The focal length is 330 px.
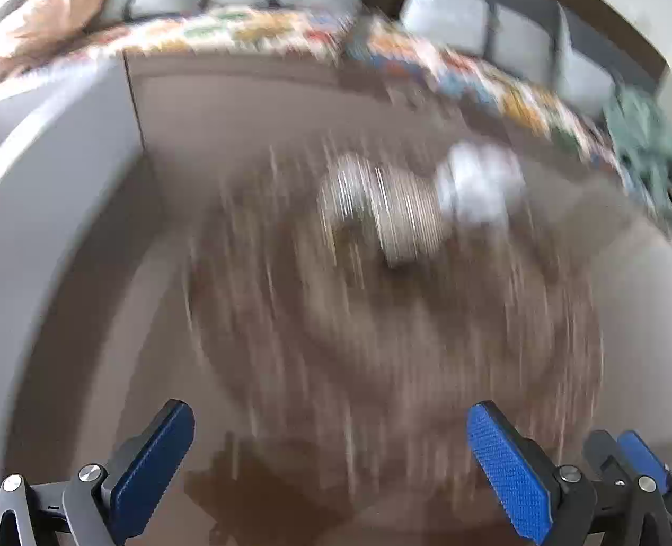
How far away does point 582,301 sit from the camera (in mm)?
243

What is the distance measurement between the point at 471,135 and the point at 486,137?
0.087ft

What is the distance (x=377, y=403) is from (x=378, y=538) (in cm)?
7.6

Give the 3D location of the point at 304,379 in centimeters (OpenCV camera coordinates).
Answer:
(-1.7, 5.7, 16.8)

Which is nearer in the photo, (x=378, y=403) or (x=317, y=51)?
(x=378, y=403)

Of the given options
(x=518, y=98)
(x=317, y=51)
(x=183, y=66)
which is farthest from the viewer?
(x=518, y=98)

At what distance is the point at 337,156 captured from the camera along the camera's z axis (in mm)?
275

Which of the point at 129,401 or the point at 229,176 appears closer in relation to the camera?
the point at 129,401

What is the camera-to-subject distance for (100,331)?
0.158 metres

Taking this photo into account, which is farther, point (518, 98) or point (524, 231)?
point (518, 98)

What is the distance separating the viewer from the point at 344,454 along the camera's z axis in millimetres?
149

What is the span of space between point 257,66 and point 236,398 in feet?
1.342

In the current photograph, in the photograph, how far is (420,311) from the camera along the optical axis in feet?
0.668

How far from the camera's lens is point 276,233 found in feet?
0.712

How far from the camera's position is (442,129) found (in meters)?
0.344

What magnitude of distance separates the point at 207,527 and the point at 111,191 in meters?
0.251

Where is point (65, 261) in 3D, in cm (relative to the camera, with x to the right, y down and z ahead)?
(-19.5, -1.5, 17.7)

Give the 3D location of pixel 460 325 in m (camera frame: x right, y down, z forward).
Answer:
(0.083, 0.033, 0.204)

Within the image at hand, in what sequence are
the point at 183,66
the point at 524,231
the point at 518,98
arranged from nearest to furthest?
the point at 524,231 → the point at 183,66 → the point at 518,98

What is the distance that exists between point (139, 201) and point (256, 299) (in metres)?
0.129

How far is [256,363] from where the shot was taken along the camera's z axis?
168 mm

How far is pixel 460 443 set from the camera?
161mm

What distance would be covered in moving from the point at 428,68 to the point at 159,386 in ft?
2.697
